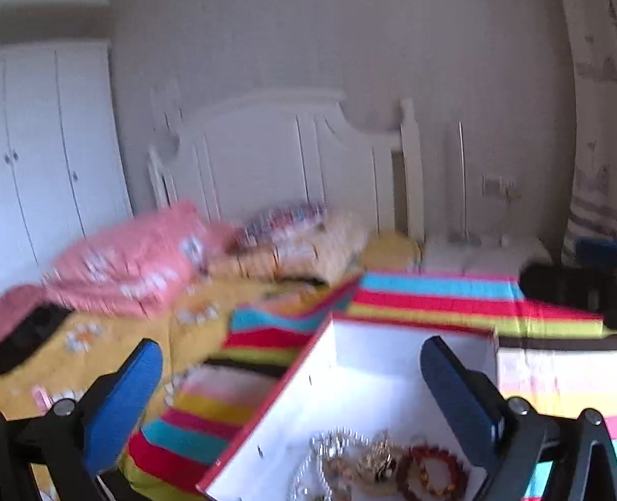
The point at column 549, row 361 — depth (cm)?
34.3
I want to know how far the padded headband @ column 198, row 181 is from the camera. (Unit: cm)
not in the image
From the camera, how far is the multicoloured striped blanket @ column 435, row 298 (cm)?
57.3
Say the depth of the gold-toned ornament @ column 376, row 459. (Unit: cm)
26.0
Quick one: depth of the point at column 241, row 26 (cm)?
129.7
